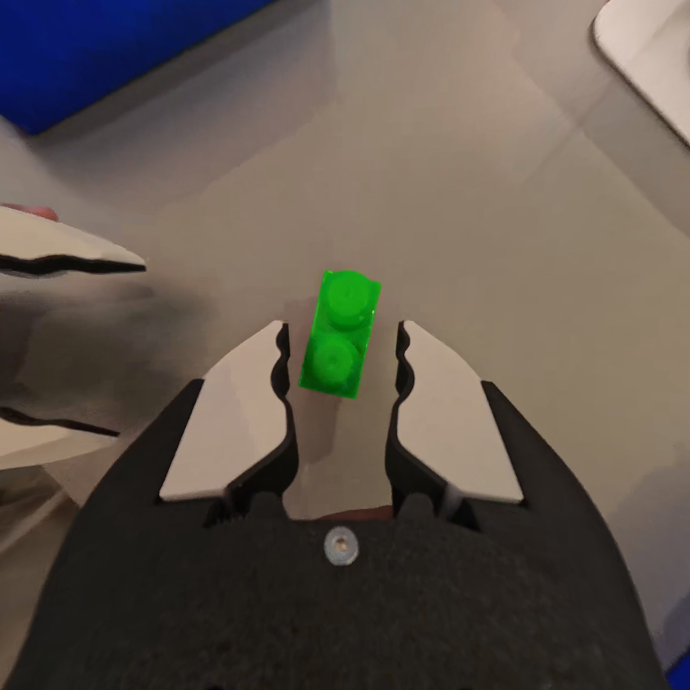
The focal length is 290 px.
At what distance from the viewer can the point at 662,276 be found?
9.33 inches

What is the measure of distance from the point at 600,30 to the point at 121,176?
404mm

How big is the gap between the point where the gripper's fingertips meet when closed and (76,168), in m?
0.236

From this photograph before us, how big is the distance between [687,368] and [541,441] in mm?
278

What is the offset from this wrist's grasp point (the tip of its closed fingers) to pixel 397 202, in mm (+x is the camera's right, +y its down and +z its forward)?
(41, -102, 82)

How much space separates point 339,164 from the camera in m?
0.224

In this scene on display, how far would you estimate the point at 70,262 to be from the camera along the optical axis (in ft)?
0.445

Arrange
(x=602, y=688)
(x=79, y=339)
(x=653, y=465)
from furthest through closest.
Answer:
1. (x=653, y=465)
2. (x=79, y=339)
3. (x=602, y=688)

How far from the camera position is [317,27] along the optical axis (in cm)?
23.0

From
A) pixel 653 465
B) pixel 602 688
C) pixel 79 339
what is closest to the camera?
pixel 602 688

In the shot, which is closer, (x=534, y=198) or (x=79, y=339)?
(x=79, y=339)

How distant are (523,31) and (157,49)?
29.1 cm

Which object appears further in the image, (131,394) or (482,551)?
(131,394)

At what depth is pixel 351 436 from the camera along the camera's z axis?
0.211 metres

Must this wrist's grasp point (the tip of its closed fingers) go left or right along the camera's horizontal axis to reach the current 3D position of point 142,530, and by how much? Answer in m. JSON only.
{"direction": "left", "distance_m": 0.038}

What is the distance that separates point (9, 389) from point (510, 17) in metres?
0.479

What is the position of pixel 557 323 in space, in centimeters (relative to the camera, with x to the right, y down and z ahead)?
(16.8, -1.7, 22.8)

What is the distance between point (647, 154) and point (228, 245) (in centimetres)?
35.3

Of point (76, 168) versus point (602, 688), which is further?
point (76, 168)

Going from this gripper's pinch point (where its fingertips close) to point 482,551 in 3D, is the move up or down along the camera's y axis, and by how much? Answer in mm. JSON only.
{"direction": "down", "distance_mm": 44}

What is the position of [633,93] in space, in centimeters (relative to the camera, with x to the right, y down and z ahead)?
(24.6, -21.4, 24.7)

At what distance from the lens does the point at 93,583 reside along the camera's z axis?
0.157 ft

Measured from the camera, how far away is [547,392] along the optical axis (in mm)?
224

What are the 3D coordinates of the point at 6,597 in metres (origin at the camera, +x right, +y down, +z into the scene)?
(-0.221, 0.165, 0.189)

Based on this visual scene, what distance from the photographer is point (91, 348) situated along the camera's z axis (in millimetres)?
202

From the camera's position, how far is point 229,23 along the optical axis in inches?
8.76

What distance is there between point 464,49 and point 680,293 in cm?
26.8
